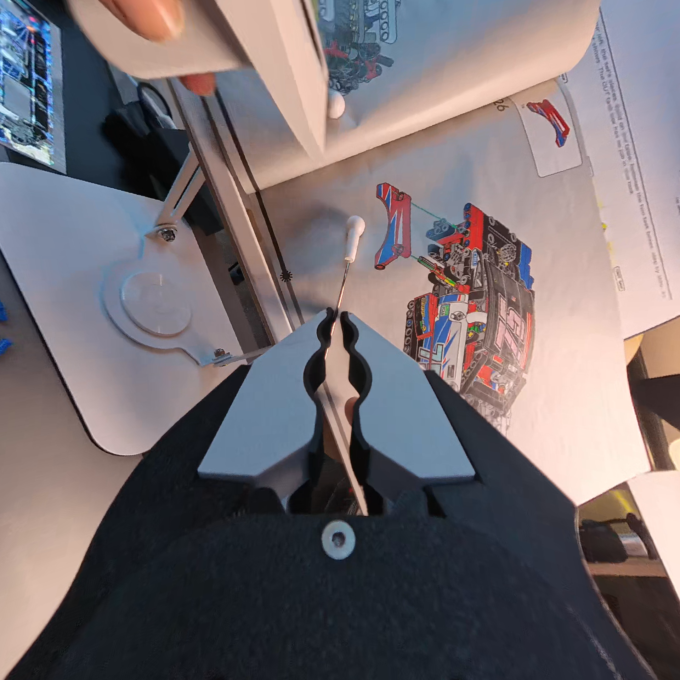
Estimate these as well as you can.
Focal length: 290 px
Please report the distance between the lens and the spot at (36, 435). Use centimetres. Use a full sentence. Seen from the camera, the spot at (36, 435) lies at a depth of 17.6cm.
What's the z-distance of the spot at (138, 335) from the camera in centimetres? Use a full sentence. The spot at (138, 335) has a depth from the camera of 24.0cm.
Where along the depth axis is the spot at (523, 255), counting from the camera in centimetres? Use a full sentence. The spot at (523, 255) has a depth from the camera of 16.5cm.
